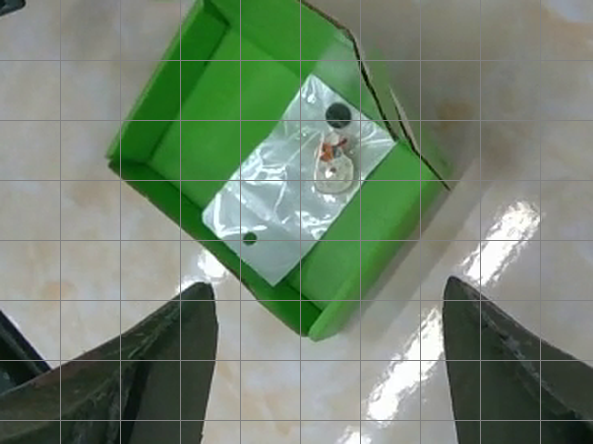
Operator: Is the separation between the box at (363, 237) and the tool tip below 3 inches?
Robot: No.
